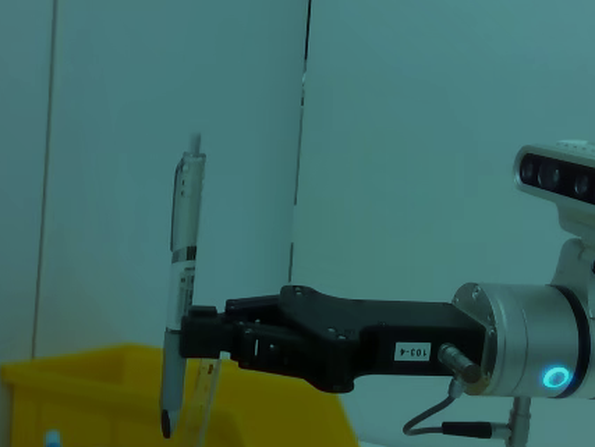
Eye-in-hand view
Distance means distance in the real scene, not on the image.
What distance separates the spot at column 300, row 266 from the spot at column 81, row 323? 36.3 centimeters.
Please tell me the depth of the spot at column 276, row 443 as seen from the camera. 60.7 centimeters.
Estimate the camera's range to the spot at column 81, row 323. 63.2 centimeters.
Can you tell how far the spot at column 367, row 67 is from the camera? 92.2 centimeters.
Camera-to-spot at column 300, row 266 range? 95.4 centimeters.
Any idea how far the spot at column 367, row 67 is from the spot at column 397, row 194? 14.2 centimeters.
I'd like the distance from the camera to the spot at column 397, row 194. 90.7 centimeters.
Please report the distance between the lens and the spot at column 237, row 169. 83.5 centimeters.
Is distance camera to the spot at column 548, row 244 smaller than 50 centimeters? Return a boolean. False
